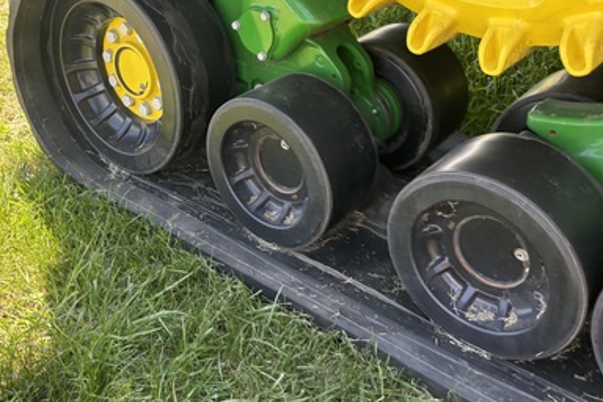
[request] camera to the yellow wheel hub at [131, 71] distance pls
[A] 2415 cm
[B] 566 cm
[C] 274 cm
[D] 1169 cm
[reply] C
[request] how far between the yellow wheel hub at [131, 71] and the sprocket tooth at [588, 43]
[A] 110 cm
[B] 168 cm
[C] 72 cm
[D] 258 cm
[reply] A
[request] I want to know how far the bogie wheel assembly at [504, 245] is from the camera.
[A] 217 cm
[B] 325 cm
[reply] A
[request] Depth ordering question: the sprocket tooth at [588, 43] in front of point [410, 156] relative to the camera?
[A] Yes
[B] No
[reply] A
